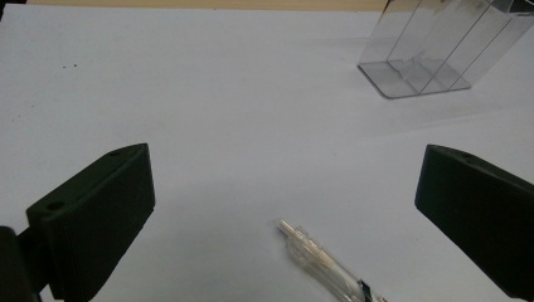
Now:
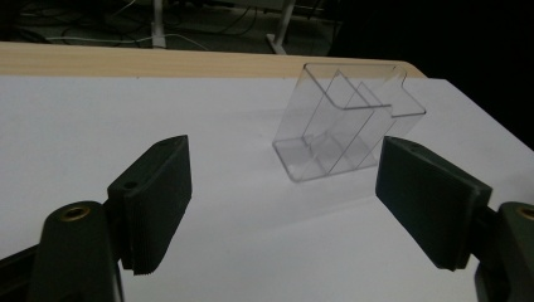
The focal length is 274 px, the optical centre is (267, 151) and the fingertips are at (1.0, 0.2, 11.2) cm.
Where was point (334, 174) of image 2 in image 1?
[426, 94]
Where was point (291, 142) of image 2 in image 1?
[377, 65]
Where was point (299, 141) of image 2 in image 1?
[384, 65]
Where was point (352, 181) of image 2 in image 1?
[445, 101]
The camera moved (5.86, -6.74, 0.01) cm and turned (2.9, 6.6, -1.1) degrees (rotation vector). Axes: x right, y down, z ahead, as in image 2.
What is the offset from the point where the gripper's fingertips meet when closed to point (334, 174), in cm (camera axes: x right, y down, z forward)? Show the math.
Same point in image 1: (426, 94)
Lens distortion: small
With the camera's turn undone = (426, 94) rotated by (-2.9, -6.6, 1.1) degrees = (386, 114)
Parallax in y = 114 − 174 = -60 px
Pixels from centre = 114 − 151 = -37 px
Depth = (focal length × move down − pixels from centre × move ahead) / parallax = (274 × (-6.74) − (-37) × 0.01) / (-60) = (-1846.76 − (-0.37)) / (-60) = -1846.39 / (-60) = 30.8 cm
Right of the camera = (x − centre x) × depth / focal length = (334 − 267) × 30.8 / 274 = 7.5 cm
Down from the camera = (y − centre y) × depth / focal length = (174 − 151) × 30.8 / 274 = 2.6 cm
From the fingertips = (right, down, depth) − fingertips = (7.5, 2.6, 30.8) − (1.0, 0.2, 11.2) = (6.5, 2.4, 19.6) cm
If I closed now, would that point be between the fingertips? no
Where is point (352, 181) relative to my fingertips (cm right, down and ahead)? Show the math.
Same point in image 1: (445, 101)
Lens distortion: small
With the camera's turn undone = (445, 101) rotated by (-2.9, -6.6, 1.1) degrees = (403, 121)
Parallax in y = 121 − 181 = -60 px
Pixels from centre = 121 − 151 = -30 px
Depth = (focal length × move down − pixels from centre × move ahead) / parallax = (274 × (-6.74) − (-30) × 0.01) / (-60) = (-1846.76 − (-0.3)) / (-60) = -1846.46 / (-60) = 30.8 cm
Right of the camera = (x − centre x) × depth / focal length = (352 − 267) × 30.8 / 274 = 9.6 cm
Down from the camera = (y − centre y) × depth / focal length = (181 − 151) × 30.8 / 274 = 3.4 cm
From the fingertips = (right, down, depth) − fingertips = (9.6, 3.4, 30.8) − (1.0, 0.2, 11.2) = (8.6, 3.2, 19.6) cm
If I closed now, would that point be between the fingertips? no
